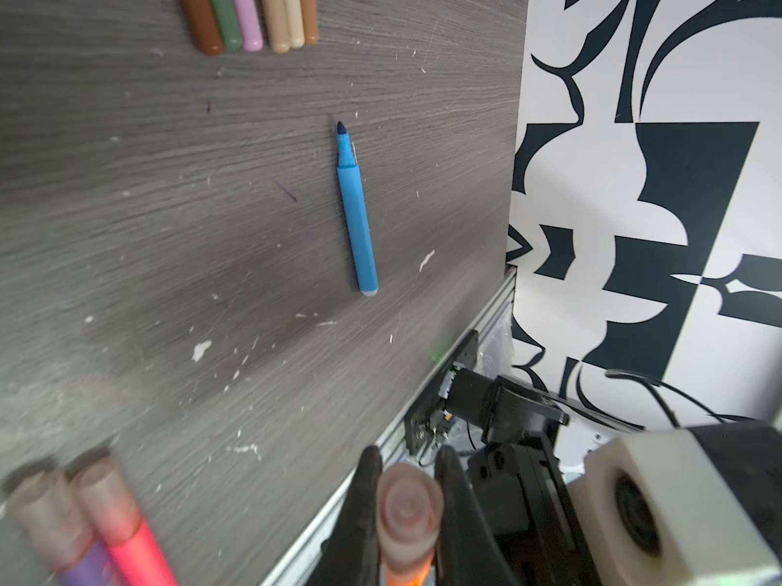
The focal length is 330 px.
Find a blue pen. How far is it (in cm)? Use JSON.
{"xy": [349, 174], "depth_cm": 22.2}
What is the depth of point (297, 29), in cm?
17.3
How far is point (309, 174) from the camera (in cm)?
21.0
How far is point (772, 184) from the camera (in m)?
0.43
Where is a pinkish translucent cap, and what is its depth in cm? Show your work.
Position in the image: (46, 509)
Edge pixels: (28, 477), (74, 563)
Apparent size = √((74 - 28)² + (563 - 477)²) = 98 px
Real size ≈ 3.9 cm
Depth = focal length · real size / apparent size = 330 · 3.9 / 98 = 13.1 cm
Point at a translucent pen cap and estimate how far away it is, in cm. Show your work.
Position in the image: (408, 491)
Edge pixels: (376, 521), (440, 521)
Apparent size = 440 - 376 = 64 px
Real size ≈ 1.3 cm
Depth = focal length · real size / apparent size = 330 · 1.3 / 64 = 6.7 cm
